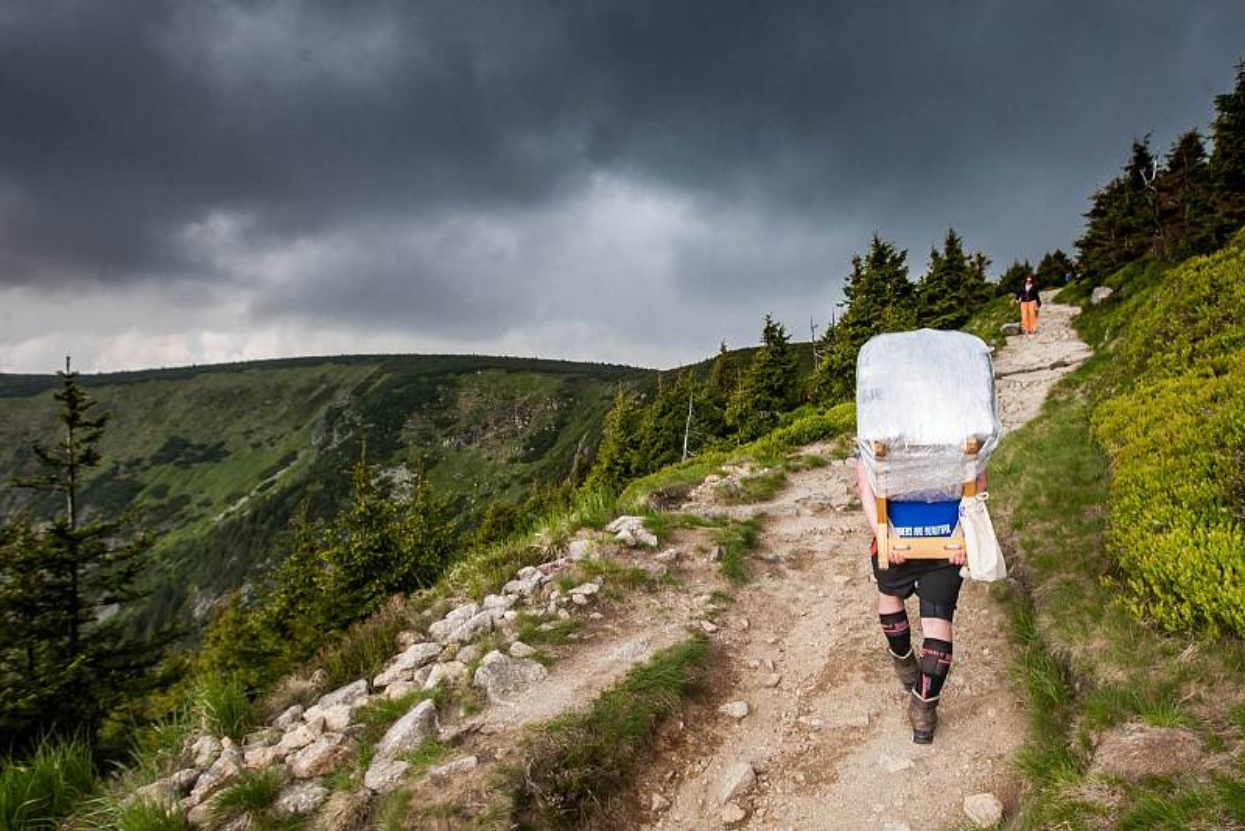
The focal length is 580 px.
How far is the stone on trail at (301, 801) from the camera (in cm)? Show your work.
Edge pixels: (275, 802), (326, 797)
Physical span: about 35.9 cm
Span in pixels = sqrt((326 - 275)^2 + (802 - 797)^2) = 51 px
Depth = focal length * physical span / span in pixels = 580 * 35.9 / 51 = 408.3 cm
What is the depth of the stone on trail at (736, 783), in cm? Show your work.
Edge pixels: (751, 763), (717, 802)
Physical span: about 38.3 cm
Span in pixels = sqrt((751 - 717)^2 + (802 - 763)^2) = 52 px
Depth = focal length * physical span / span in pixels = 580 * 38.3 / 52 = 427.2 cm
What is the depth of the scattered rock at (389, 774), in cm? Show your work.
Edge pixels: (364, 775), (406, 774)
Physical span: about 29.2 cm
Span in pixels = sqrt((406 - 364)^2 + (775 - 774)^2) = 42 px
Depth = focal length * physical span / span in pixels = 580 * 29.2 / 42 = 403.2 cm
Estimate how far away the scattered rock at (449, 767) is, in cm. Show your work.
Edge pixels: (426, 775), (479, 760)
Physical span: about 38.1 cm
Span in pixels = sqrt((479 - 426)^2 + (775 - 760)^2) = 55 px
Depth = focal length * physical span / span in pixels = 580 * 38.1 / 55 = 401.8 cm
